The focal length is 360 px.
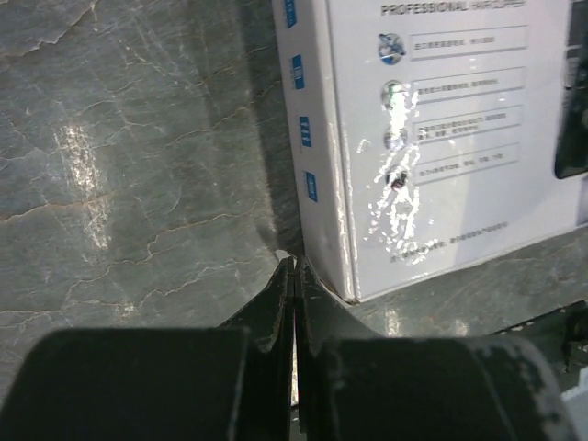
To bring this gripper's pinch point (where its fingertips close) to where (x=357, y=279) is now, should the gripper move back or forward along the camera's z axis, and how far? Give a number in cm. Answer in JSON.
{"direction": "forward", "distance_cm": 4.1}

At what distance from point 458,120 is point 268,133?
0.347ft

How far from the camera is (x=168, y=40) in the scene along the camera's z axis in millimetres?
184

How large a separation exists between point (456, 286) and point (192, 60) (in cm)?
26.3

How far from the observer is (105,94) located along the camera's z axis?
0.591 feet

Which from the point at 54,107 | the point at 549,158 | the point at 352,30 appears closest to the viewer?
the point at 352,30

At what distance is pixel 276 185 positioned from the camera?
0.739 ft

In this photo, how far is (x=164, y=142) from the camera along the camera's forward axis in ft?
0.642

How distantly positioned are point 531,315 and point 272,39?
34.9 centimetres

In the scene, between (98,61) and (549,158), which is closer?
(98,61)

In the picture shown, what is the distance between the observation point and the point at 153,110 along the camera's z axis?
0.623ft

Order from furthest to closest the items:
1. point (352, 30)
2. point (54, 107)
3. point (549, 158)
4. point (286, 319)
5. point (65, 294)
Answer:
point (549, 158) → point (65, 294) → point (54, 107) → point (352, 30) → point (286, 319)

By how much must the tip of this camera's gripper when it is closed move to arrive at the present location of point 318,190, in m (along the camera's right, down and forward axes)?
(0.012, -0.035, 0.043)

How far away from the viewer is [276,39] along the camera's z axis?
20.2 centimetres

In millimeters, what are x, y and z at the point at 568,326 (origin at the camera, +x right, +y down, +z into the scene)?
(285, 111, 377)

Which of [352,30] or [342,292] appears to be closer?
[352,30]

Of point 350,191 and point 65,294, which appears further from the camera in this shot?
point 65,294

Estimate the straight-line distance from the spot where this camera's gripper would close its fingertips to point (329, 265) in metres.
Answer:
0.057

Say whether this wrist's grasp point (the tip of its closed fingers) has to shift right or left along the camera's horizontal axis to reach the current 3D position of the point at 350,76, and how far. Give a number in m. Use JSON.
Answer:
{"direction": "right", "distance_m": 0.024}

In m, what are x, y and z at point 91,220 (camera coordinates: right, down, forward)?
(-0.112, -0.001, 0.193)

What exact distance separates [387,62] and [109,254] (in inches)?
6.97

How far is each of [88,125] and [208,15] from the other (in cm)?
8.4

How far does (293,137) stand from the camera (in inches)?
8.35

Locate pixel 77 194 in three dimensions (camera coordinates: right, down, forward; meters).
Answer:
(-0.117, -0.015, 0.188)

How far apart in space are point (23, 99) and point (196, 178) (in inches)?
3.45

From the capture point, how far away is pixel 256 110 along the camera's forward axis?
0.685 feet

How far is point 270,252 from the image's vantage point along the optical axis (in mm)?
236
